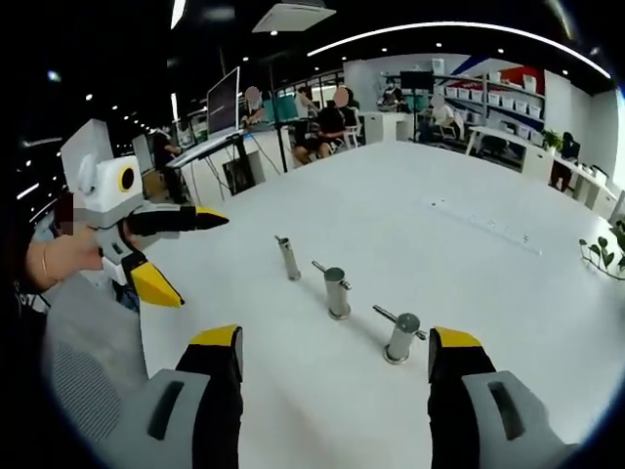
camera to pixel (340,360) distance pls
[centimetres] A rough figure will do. 18 centimetres
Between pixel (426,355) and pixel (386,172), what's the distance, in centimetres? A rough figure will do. 52 centimetres
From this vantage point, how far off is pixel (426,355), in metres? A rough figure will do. 0.17 metres
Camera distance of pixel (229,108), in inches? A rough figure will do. 22 inches
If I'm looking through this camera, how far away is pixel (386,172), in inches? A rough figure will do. 23 inches
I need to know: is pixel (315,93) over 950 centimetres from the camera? no
